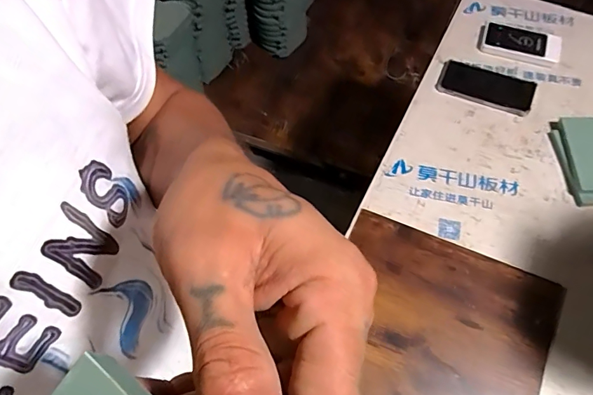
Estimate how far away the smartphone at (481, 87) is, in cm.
80.5
